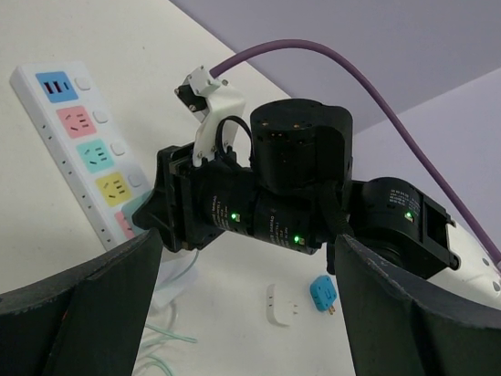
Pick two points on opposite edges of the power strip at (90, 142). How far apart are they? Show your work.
True size ≈ 7.9 cm
Endpoints: (55, 163), (117, 128)
Apparent size = √((117 - 55)² + (163 - 128)²) = 71 px
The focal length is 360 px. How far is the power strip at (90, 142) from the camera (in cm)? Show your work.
Distance = focal length · true size / apparent size = 360 · 7.9 / 71 = 40.1 cm
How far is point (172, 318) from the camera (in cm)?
43.8
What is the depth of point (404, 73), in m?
0.829
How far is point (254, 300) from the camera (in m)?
0.557
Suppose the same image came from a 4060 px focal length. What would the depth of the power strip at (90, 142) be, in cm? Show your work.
Distance = focal length · true size / apparent size = 4060 · 7.9 / 71 = 451.7 cm
